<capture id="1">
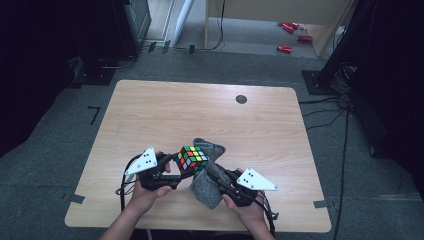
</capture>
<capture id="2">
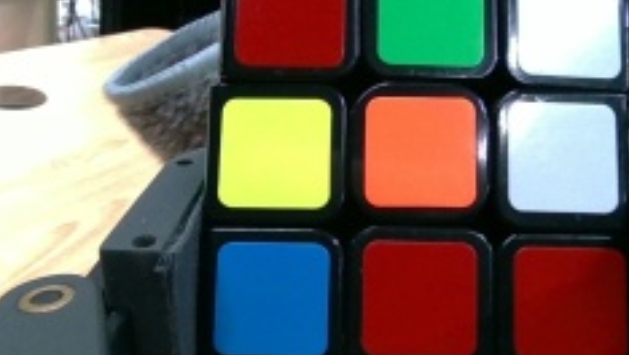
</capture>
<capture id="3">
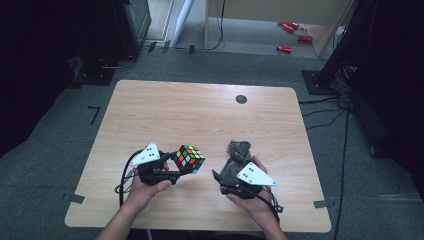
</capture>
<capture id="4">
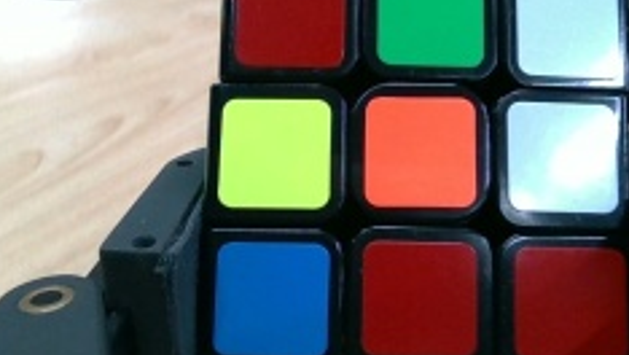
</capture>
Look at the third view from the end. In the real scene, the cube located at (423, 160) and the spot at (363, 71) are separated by 1.6cm, point to point.
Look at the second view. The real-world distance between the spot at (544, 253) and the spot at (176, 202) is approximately 5.3cm.
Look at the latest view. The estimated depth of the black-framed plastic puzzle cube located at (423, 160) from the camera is 8.3cm.
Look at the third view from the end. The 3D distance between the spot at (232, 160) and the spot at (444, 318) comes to 3.8cm.
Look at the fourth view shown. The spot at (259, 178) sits 8.5cm from the camera.
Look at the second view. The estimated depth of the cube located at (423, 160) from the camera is 8.4cm.
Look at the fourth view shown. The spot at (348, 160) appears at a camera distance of 8.5cm.
